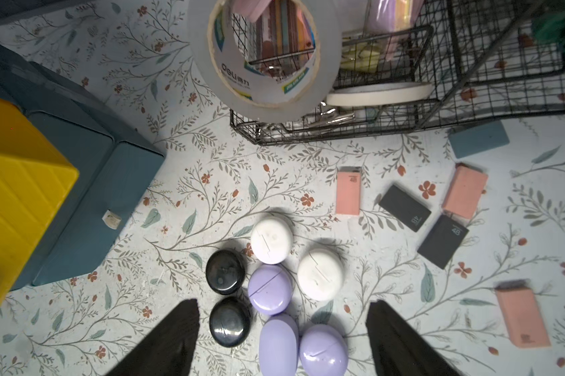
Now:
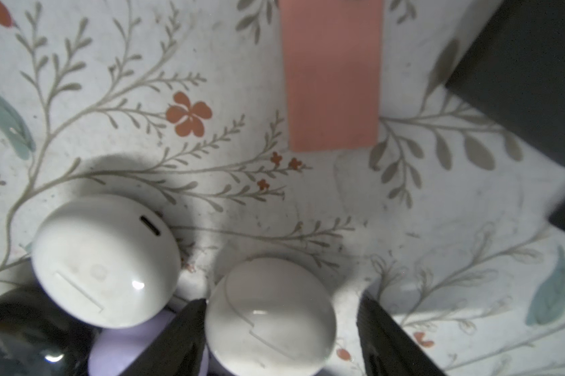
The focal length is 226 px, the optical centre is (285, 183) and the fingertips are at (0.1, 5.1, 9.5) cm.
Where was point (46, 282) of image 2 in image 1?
[254, 239]
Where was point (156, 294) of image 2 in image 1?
[286, 252]
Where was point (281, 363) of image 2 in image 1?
[324, 283]
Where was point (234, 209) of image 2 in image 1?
[313, 231]
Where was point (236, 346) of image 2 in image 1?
[309, 272]
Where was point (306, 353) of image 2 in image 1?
[334, 281]
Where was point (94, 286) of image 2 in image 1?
[271, 241]
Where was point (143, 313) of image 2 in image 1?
[280, 258]
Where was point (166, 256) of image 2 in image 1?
[292, 239]
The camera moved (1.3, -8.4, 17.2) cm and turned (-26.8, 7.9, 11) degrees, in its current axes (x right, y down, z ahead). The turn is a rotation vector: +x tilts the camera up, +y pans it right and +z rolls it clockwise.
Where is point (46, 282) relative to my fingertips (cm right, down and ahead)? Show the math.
Same point in image 1: (254, 239)
Lens distortion: small
With the camera's turn undone = (254, 239) rotated by (26.8, -7.9, -11) degrees = (223, 140)
Disparity in x = 223 - 46 = 177 px
Pixels from centre = 223 - 285 = -62 px
Depth = (focal length * move right - pixels from centre * move ahead) / disparity = (226 * 1.3 - (-62) * 17.2) / 177 = (293.8 - (-1066.4)) / 177 = 1360.2 / 177 = 7.7 cm
Right of the camera ~ -8.1 cm
Down from the camera ~ 3.2 cm
From the fingertips = (right, down, depth) - fingertips = (-8.1, 3.2, 7.7) - (0.1, 5.1, 9.5) = (-8.2, -1.9, -1.8) cm
Is that point where the fingertips would close? no
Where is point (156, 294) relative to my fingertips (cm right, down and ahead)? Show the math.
Same point in image 1: (286, 252)
Lens distortion: small
With the camera's turn undone = (286, 252) rotated by (26.8, -7.9, -11) degrees = (257, 146)
Disparity in y = 146 - 294 = -148 px
Pixels from centre = 146 - 183 = -37 px
Depth = (focal length * move down - pixels from centre * move ahead) / disparity = (226 * (-8.4) - (-37) * 17.2) / (-148) = (-1898.4 - (-636.4)) / (-148) = -1262 / (-148) = 8.5 cm
Right of the camera ~ -4.8 cm
Down from the camera ~ 3.9 cm
From the fingertips = (right, down, depth) - fingertips = (-4.8, 3.9, 8.5) - (0.1, 5.1, 9.5) = (-4.9, -1.2, -1.0) cm
Is that point where the fingertips would close? maybe
